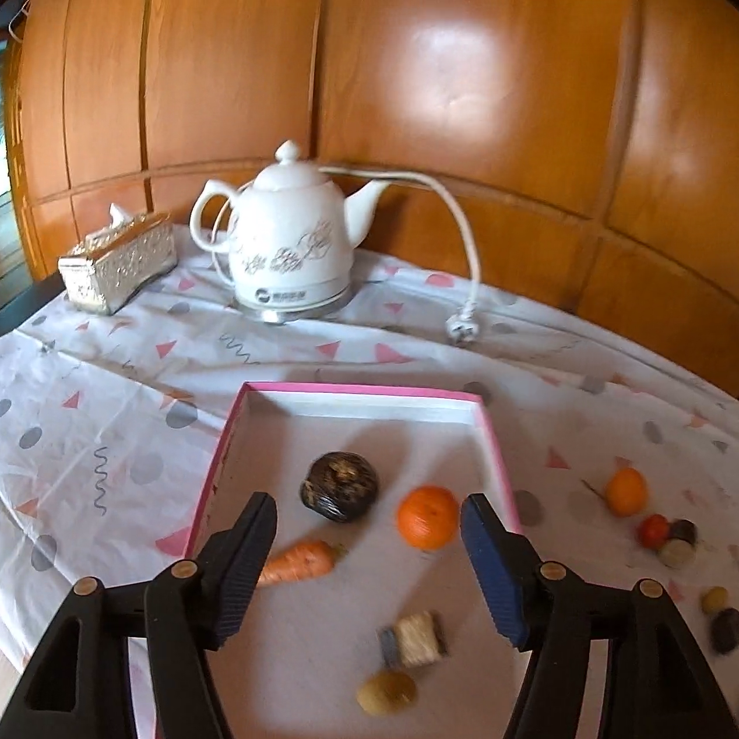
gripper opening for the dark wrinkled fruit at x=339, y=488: 1.7 inches
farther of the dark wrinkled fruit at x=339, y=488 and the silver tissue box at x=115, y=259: the silver tissue box
